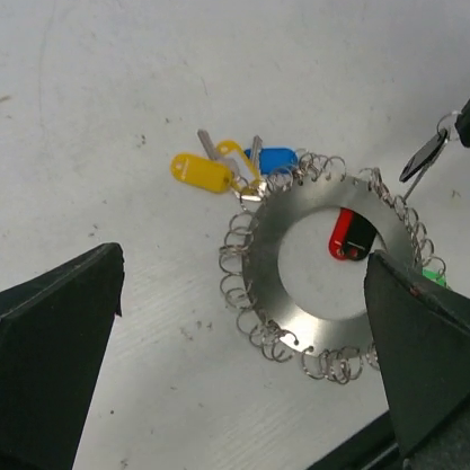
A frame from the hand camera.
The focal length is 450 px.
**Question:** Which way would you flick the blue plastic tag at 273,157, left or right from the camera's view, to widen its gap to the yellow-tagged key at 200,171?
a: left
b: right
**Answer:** b

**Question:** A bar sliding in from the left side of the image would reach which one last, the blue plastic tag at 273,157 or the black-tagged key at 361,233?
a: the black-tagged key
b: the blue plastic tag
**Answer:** a

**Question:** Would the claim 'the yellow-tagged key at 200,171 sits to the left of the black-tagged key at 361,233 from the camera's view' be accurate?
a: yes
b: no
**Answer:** a

